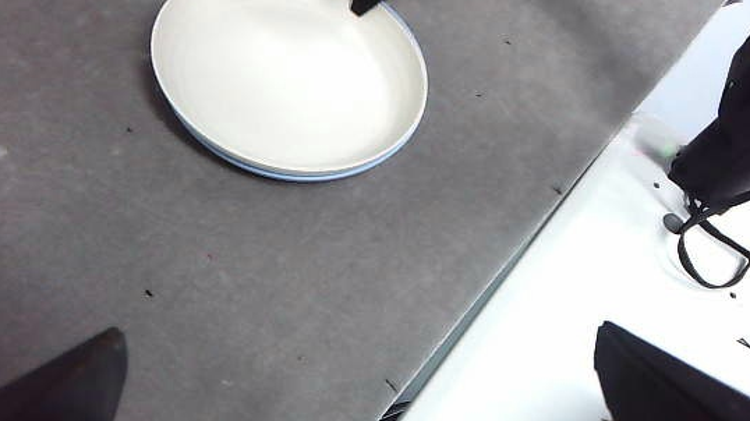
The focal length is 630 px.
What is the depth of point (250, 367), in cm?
37.6
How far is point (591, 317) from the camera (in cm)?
45.3
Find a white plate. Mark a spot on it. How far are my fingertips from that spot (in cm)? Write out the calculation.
Where the fingertips would meet: pixel (368, 342), depth ≈ 12.3 cm
White plate: pixel (280, 64), depth ≈ 49.7 cm
Forward = object depth - fingertip depth = 49.7 - 12.3 = 37.4 cm
Right of the fingertips ≈ -6.6 cm
Down from the fingertips ≈ -12.8 cm
Total distance = sqrt(forward^2 + right^2 + down^2) = sqrt(37.4^2 + (-6.6)^2 + (-12.8)^2) = 40.1 cm
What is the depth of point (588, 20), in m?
0.641
